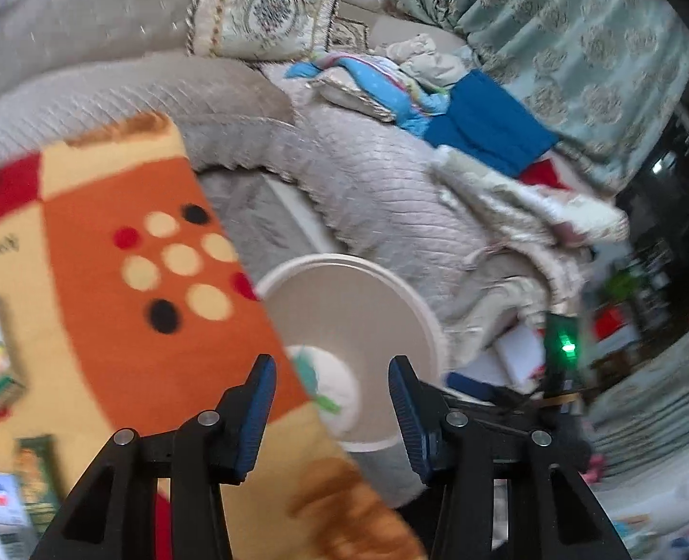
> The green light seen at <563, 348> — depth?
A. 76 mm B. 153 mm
B
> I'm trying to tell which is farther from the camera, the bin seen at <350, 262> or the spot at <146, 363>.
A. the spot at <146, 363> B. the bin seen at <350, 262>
B
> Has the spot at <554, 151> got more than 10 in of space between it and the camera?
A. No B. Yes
B
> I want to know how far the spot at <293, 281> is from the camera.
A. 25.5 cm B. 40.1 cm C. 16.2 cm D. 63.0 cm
B
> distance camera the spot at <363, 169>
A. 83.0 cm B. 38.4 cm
A
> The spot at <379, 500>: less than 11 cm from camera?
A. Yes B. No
B
